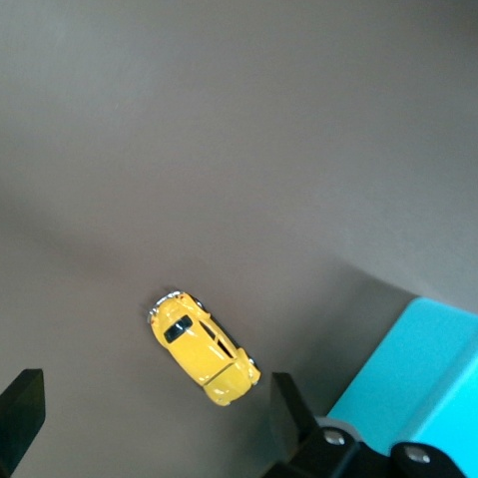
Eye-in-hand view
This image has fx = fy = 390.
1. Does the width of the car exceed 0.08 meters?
nope
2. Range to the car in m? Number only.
0.31
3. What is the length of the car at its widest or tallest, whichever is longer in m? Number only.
0.11
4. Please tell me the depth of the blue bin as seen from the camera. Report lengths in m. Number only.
0.24
